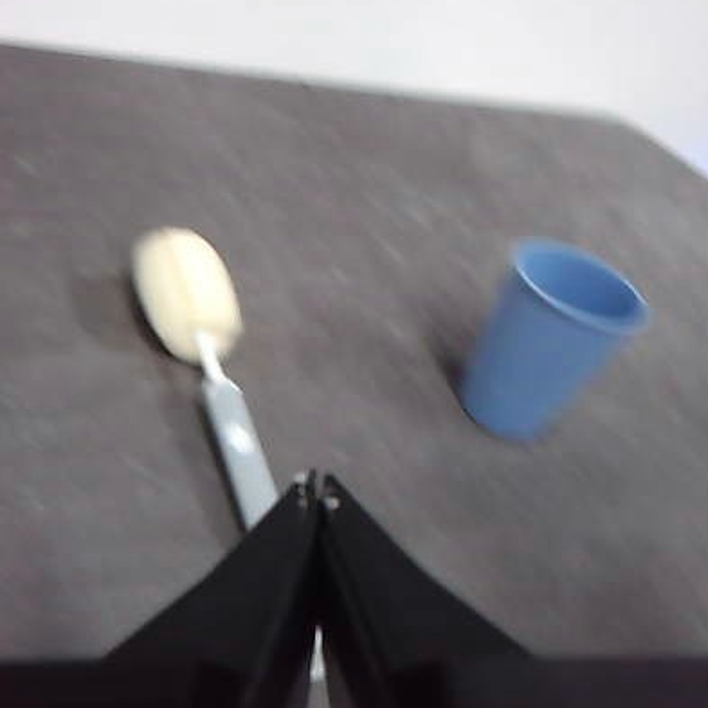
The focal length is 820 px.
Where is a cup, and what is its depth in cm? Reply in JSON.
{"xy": [564, 314], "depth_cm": 45.1}
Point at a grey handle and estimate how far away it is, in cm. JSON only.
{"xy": [253, 481], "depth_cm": 39.8}
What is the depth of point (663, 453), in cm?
55.8
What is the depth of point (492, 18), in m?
0.929
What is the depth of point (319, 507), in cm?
11.8
